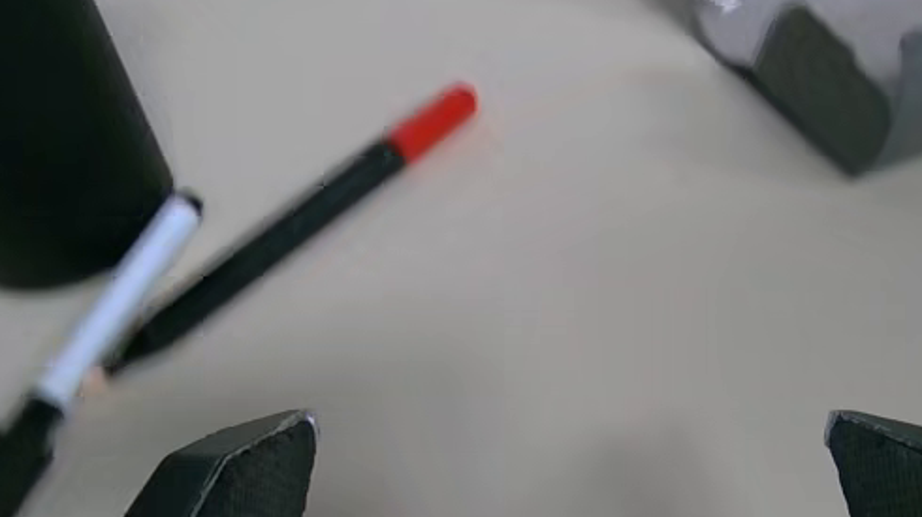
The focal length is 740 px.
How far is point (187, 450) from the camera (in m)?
0.078
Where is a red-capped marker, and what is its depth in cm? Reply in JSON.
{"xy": [452, 108], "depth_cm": 22.2}
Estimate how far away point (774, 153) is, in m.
0.213
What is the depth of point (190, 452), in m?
0.077
